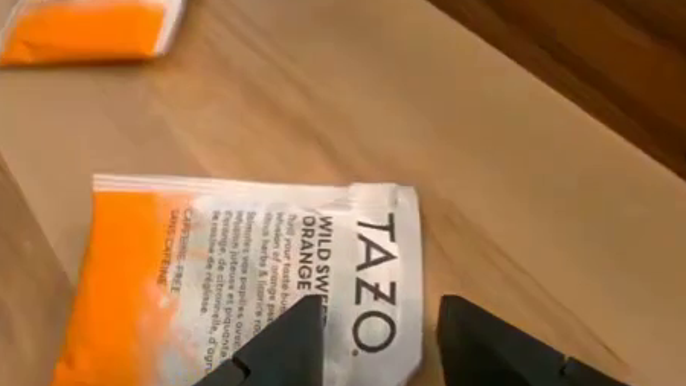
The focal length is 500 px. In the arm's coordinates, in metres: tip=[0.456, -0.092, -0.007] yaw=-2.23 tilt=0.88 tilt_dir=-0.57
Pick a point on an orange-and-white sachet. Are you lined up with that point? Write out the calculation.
Orange-and-white sachet: at (234, 305)
Spot straight below the gripper: (391, 315)
Offset right in the picture ~ -0.036 m
Offset up in the picture ~ 0.002 m
Picture right, in the arm's axes = (cos(yaw), sin(yaw)) = (cos(-2.23), sin(-2.23)) = (-0.612, -0.790)
Picture up, in the arm's axes = (-sin(yaw), cos(yaw)) = (0.790, -0.612)
Move = offset right * picture right + offset up * picture up = -0.036 * (-0.612, -0.790) + 0.002 * (0.790, -0.612) = (0.024, 0.027) m
New position = tip + move = (0.456, -0.092) + (0.024, 0.027) = (0.480, -0.065) m
Length of the move = sqrt(0.024**2 + 0.027**2) = 0.036 m
Lined up (within 0.02 m)? 0.036 >= 0.02, so no
